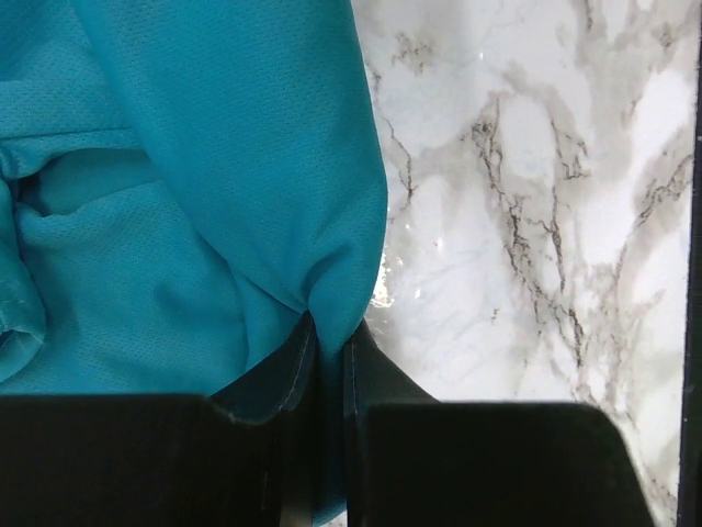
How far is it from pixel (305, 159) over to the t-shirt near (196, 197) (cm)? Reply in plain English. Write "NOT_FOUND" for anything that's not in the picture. 3.4 cm
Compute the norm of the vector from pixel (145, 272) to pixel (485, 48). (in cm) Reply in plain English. My estimate is 15.2 cm.
